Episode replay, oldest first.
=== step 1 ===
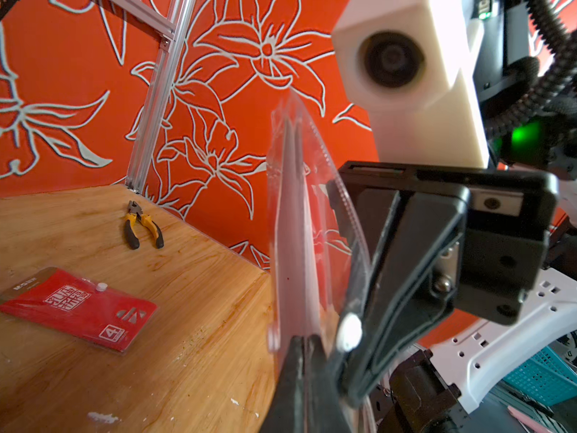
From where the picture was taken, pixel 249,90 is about 617 mm away.
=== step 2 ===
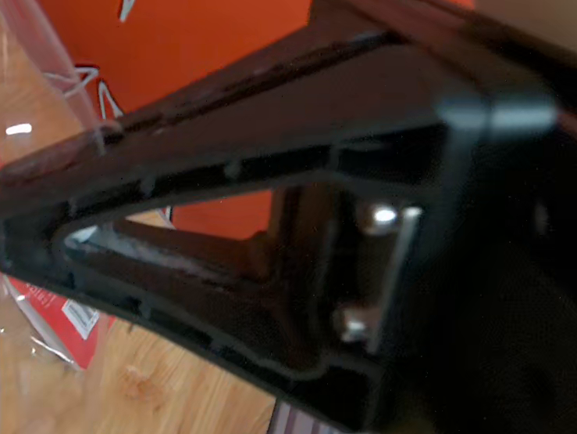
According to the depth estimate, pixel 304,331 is 118 mm from the camera.
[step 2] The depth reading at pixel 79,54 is 547 mm.
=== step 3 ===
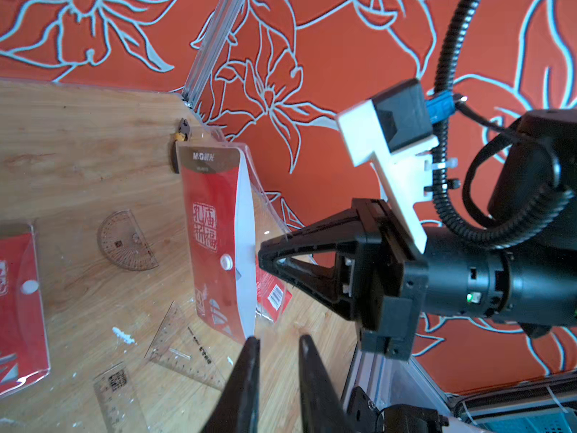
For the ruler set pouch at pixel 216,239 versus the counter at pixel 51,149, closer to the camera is the ruler set pouch.
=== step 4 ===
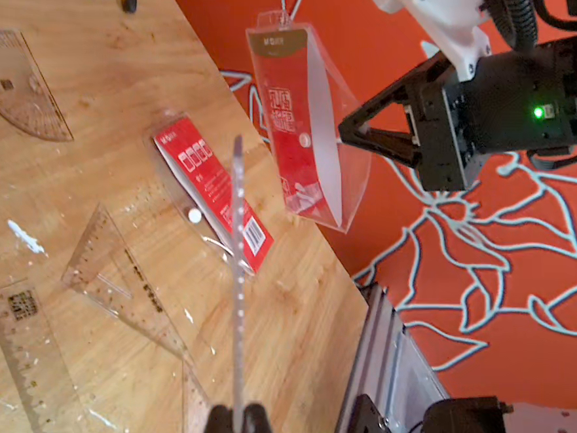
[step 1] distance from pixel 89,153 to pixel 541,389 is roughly 1242 mm
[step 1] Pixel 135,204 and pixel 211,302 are 310 mm apart.
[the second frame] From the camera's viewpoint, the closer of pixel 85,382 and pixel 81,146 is pixel 81,146.
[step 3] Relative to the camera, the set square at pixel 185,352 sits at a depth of 311 mm.
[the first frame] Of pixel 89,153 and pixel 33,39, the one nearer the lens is pixel 33,39.
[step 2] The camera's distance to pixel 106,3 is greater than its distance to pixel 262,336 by 407 mm.
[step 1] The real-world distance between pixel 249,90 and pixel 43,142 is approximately 430 mm.
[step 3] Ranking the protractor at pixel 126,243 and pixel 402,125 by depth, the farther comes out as the protractor at pixel 126,243.
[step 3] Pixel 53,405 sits 220 mm from the camera.
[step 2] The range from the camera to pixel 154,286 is 106 mm.
